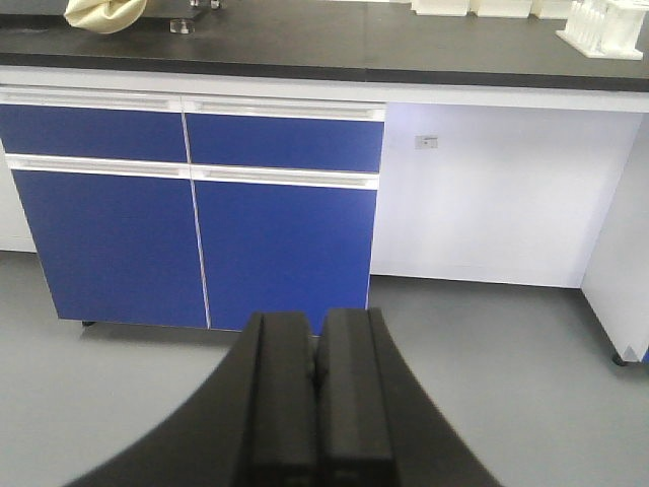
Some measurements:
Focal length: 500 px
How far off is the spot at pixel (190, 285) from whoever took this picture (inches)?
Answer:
Roughly 47.3 inches from the viewpoint.
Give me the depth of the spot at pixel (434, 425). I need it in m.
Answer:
The spot at pixel (434, 425) sits about 0.075 meters away.
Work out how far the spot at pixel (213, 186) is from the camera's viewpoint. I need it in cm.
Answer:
Around 105.3 centimeters.
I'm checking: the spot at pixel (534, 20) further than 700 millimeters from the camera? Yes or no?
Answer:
yes
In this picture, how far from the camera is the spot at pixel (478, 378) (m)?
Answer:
I'd say 1.205 meters.
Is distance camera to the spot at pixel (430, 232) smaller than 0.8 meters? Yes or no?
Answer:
no
